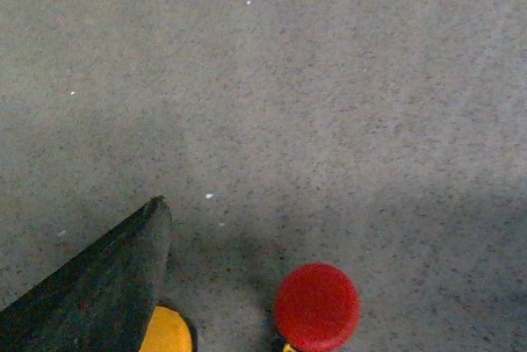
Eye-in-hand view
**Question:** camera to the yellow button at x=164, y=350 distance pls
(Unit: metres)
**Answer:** 0.191m

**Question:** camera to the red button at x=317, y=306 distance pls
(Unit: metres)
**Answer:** 0.198m

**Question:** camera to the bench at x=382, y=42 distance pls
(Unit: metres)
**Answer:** 0.413m

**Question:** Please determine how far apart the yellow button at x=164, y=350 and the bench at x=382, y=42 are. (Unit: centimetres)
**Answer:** 30.2cm

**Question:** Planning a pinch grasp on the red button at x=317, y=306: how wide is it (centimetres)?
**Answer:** 3.7cm

